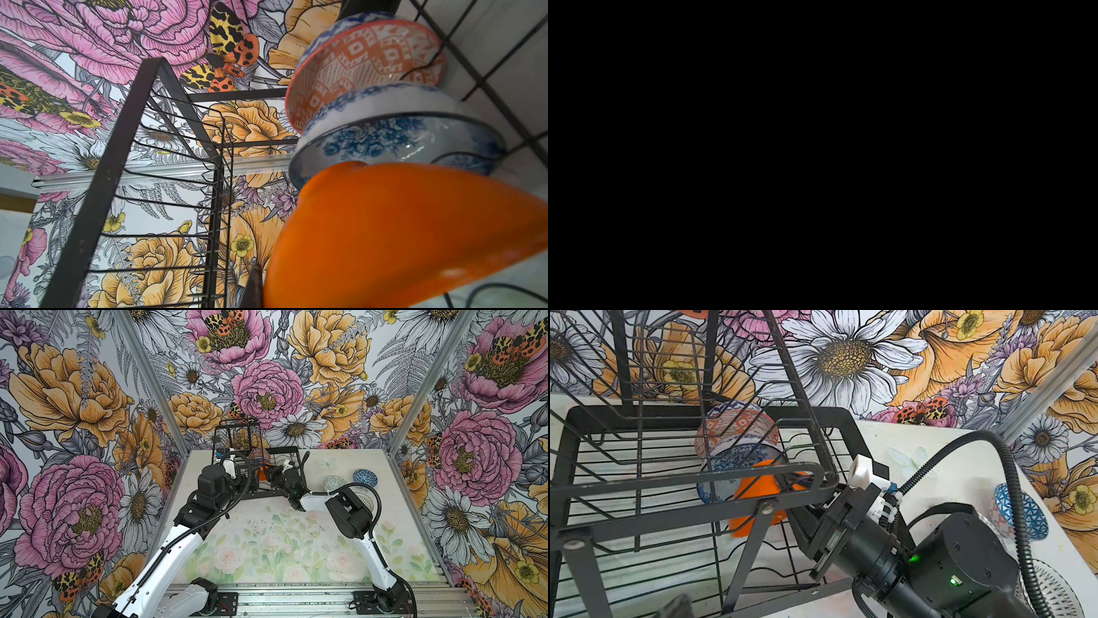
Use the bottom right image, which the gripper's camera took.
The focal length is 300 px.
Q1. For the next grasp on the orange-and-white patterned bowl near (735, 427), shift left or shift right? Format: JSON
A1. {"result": "left"}

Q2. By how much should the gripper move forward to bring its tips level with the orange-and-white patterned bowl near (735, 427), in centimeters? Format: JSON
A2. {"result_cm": 30.4}

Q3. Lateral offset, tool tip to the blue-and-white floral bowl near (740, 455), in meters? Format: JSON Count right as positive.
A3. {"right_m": -0.132}

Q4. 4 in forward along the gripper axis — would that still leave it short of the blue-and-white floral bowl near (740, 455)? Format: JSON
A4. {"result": true}

